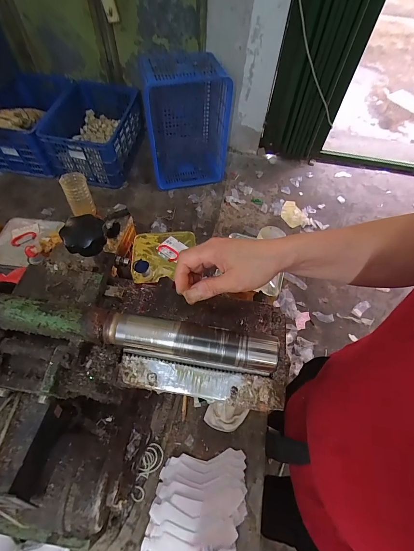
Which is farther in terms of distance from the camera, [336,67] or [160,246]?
[336,67]

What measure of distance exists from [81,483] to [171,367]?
0.15 metres

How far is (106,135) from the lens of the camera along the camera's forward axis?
6.070ft

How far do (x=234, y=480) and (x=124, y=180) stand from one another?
5.429ft

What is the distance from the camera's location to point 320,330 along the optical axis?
1.32 metres

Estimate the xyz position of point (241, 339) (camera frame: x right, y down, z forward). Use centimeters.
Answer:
(3.5, 6.6, 28.5)

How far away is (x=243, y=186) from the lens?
179.5 centimetres

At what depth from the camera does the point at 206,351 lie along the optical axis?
282 millimetres

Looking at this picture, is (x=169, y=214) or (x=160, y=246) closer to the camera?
(x=160, y=246)

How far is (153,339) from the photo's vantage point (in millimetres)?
284

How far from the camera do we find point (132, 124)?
1.72 metres

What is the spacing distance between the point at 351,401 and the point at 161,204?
1.54 meters

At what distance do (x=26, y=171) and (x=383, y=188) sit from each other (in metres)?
2.37

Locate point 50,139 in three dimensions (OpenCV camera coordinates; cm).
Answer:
(-82.7, -72.0, 147.3)

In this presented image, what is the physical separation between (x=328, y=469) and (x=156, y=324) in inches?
8.17

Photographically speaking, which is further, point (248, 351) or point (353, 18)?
point (353, 18)

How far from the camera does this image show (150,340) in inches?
11.16

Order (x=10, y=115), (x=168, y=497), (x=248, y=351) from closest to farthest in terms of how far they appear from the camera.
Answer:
(x=248, y=351) < (x=168, y=497) < (x=10, y=115)

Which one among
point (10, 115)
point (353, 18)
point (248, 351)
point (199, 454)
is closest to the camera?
point (248, 351)

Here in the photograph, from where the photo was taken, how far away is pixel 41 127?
1436 mm

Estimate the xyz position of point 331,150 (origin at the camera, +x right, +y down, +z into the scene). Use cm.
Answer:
(94.2, -95.3, 210.8)

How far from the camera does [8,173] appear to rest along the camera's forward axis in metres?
1.69

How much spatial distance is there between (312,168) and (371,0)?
94.8 centimetres
